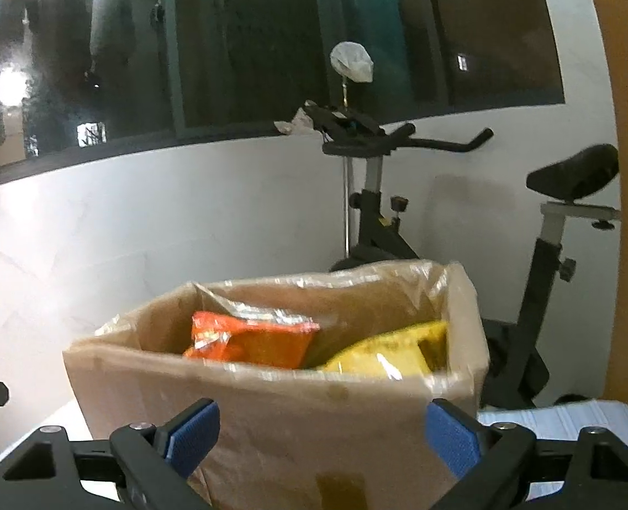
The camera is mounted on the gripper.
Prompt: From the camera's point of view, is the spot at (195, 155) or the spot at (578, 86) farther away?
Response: spot at (195, 155)

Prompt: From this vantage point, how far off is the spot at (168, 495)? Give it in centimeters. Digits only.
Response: 5.9

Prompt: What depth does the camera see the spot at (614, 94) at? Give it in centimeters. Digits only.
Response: 40.8

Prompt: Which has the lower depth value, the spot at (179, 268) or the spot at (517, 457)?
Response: spot at (517, 457)

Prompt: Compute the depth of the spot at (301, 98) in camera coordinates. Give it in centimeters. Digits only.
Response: 161.1

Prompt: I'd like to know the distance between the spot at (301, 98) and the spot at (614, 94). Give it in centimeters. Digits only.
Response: 135.1

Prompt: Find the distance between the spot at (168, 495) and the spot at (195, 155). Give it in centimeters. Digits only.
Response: 140.8

